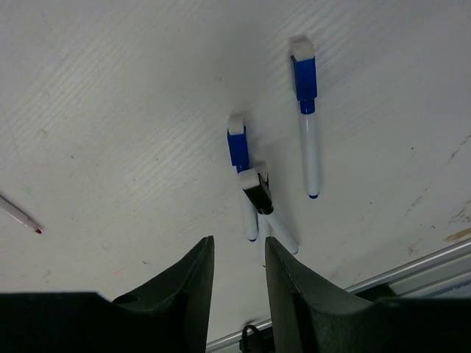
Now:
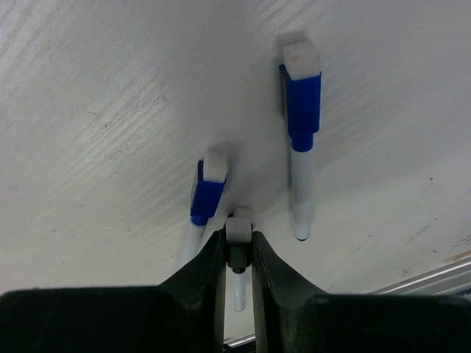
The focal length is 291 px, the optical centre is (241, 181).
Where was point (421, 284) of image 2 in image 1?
[430, 265]
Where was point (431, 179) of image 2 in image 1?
[413, 148]
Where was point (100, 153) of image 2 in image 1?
[176, 116]
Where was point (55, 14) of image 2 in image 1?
[167, 27]
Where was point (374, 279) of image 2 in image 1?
[383, 255]
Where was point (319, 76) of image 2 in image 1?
[313, 58]
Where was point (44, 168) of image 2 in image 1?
[140, 126]
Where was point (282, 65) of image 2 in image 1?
[292, 55]
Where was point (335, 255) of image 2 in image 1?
[344, 222]
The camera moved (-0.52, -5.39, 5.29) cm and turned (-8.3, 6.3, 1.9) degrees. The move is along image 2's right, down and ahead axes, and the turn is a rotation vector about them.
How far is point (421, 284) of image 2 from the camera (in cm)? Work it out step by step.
In image 1: (430, 265)
Lens distortion: small
With the camera's turn undone = (430, 265) rotated by (8.3, -6.3, -1.9) degrees = (385, 212)
Disparity in y = 212 - 284 = -72 px
Pixels from centre = 212 - 181 = 31 px
Depth = (focal length * move down - pixels from centre * move ahead) / disparity = (291 * (-5.39) - 31 * 5.29) / (-72) = (-1568.49 - 163.99) / (-72) = -1732.48 / (-72) = 24.1 cm
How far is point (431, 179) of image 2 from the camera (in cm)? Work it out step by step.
In image 1: (413, 148)
Lens distortion: small
With the camera's turn undone = (413, 148) rotated by (8.3, -6.3, -1.9) degrees = (375, 102)
Disparity in y = 102 - 179 = -77 px
Pixels from centre = 102 - 181 = -79 px
Depth = (focal length * move down - pixels from centre * move ahead) / disparity = (291 * (-5.39) - (-79) * 5.29) / (-77) = (-1568.49 - (-417.91)) / (-77) = -1150.58 / (-77) = 14.9 cm
